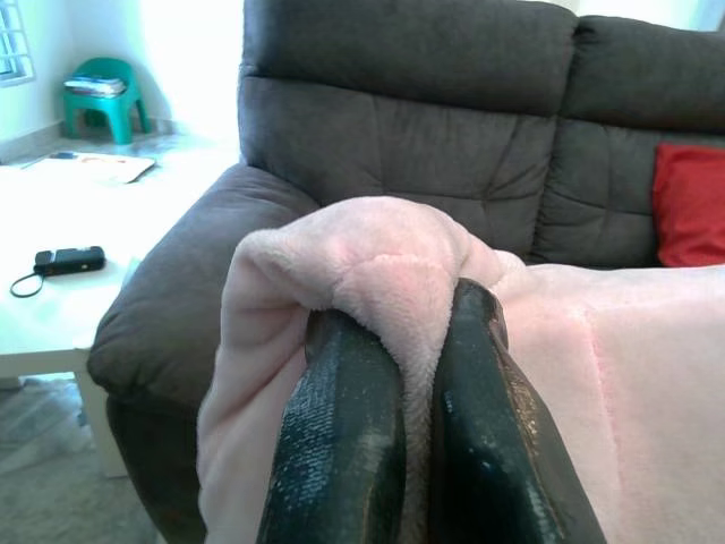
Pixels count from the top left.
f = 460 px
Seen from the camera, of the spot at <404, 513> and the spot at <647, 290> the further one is the spot at <647, 290>.
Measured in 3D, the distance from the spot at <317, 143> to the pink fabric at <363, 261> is 87.5 cm.
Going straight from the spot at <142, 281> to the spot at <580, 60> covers 92.4 cm.
